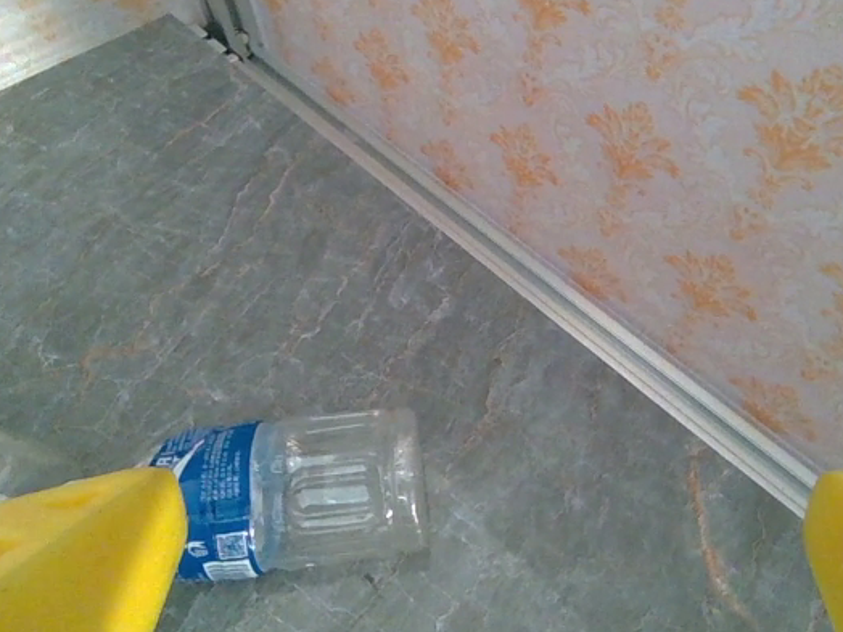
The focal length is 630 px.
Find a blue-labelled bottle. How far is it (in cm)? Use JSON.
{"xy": [295, 492], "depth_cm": 27.3}
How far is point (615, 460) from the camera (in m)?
0.337
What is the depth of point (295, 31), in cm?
52.8
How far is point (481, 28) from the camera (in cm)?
36.1
